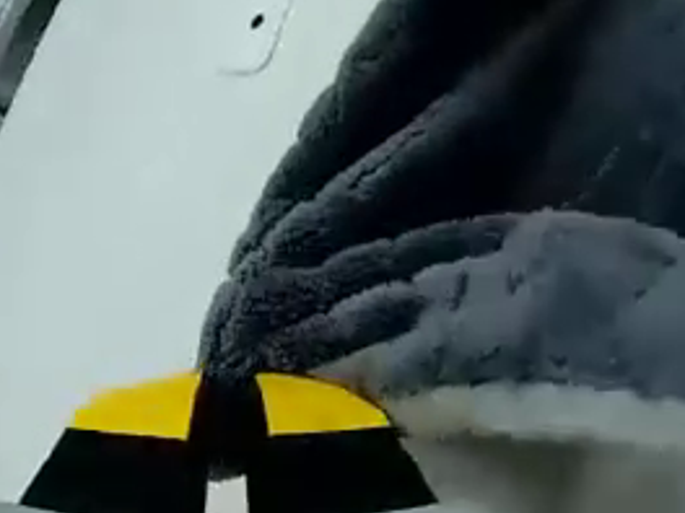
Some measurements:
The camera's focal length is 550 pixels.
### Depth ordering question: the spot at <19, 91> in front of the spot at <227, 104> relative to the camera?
Nope

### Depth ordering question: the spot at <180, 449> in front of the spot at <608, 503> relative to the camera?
Yep

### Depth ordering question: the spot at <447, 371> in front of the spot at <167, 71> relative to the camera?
Yep

